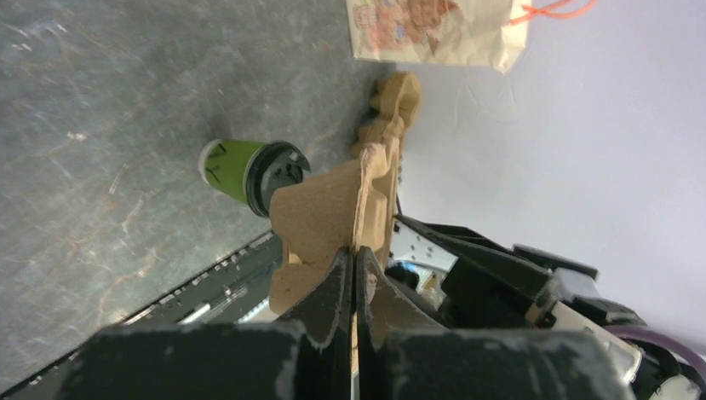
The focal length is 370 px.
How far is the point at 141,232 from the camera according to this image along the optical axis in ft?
1.364

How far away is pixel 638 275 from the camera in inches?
29.00

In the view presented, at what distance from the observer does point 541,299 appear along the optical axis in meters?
0.242

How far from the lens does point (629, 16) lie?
0.597 m

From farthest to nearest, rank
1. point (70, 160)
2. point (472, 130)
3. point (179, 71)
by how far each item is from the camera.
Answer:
point (472, 130)
point (179, 71)
point (70, 160)

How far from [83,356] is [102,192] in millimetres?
408

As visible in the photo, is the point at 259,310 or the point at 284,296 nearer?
the point at 284,296

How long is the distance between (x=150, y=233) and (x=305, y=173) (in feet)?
0.624

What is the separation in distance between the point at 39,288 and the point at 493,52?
0.599 metres

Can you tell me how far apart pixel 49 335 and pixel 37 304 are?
0.124 feet

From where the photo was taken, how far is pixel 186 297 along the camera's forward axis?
1.599 ft

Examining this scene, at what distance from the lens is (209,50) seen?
43.1cm

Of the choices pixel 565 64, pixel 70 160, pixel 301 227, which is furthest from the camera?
pixel 565 64

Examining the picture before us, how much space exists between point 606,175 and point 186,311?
0.770 metres

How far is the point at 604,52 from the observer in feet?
2.076

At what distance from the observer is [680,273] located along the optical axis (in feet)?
2.280

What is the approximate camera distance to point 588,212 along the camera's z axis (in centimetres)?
74.3

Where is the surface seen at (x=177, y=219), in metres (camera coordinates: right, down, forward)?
(-0.213, 0.024, 0.449)

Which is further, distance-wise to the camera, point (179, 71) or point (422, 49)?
point (422, 49)

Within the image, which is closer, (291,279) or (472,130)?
(291,279)

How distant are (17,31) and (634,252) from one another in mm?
964

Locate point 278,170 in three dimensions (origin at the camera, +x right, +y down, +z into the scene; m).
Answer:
(-0.082, -0.033, 0.407)

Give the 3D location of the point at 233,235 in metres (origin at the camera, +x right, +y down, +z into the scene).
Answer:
(-0.172, 0.052, 0.532)
